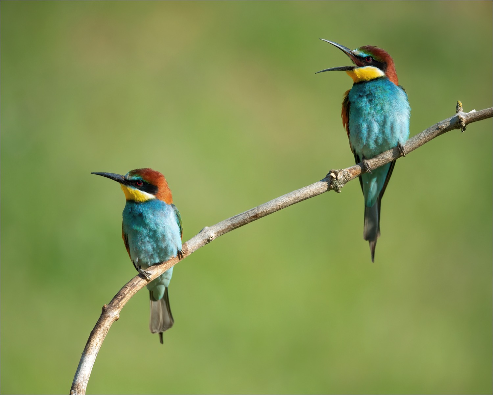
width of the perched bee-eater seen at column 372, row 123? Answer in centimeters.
Roughly 6.7 centimeters.
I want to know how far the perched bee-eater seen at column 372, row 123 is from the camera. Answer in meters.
The depth is 0.749 meters.
